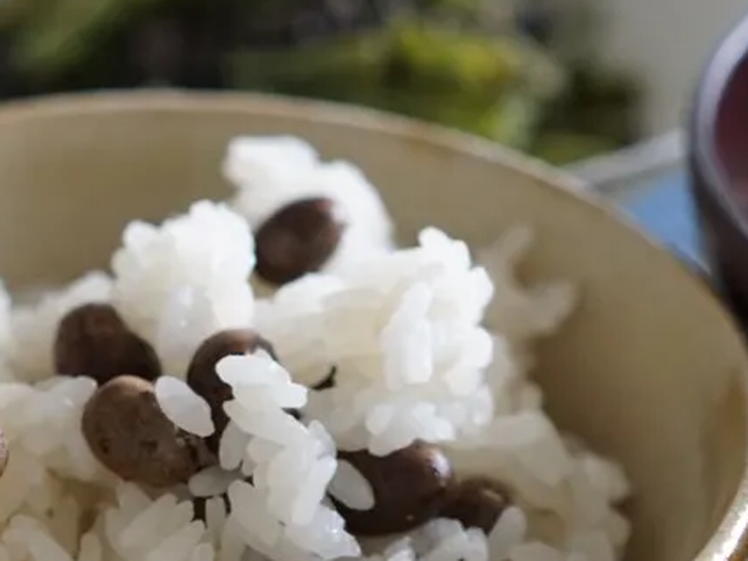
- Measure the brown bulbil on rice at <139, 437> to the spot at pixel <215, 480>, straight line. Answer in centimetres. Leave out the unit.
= 1.1
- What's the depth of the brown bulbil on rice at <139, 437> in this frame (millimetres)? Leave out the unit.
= 359
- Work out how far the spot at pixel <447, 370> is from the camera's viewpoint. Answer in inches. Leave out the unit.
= 14.6
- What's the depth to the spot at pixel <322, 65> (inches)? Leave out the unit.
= 20.1
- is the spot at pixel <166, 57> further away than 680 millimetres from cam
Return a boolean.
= false
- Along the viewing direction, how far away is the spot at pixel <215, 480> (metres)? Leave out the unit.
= 0.362
